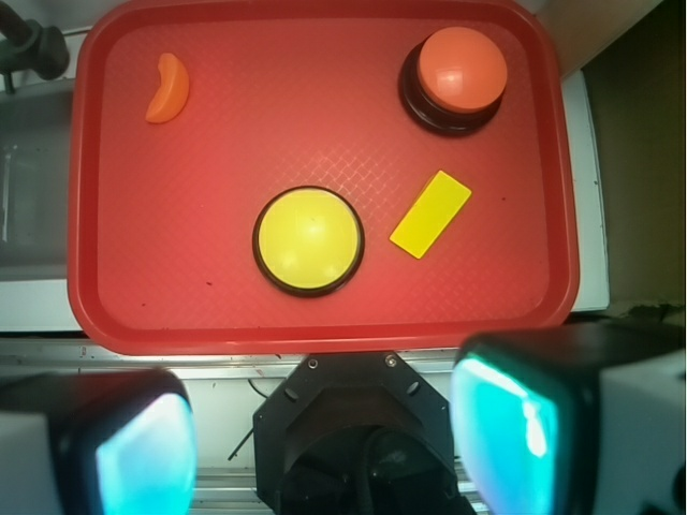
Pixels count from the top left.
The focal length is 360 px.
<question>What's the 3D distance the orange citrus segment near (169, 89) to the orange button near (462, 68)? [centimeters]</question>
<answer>around 25.5 cm</answer>
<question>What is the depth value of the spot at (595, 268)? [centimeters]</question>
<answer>around 31.8 cm</answer>
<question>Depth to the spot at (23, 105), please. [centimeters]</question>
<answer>around 33.4 cm</answer>
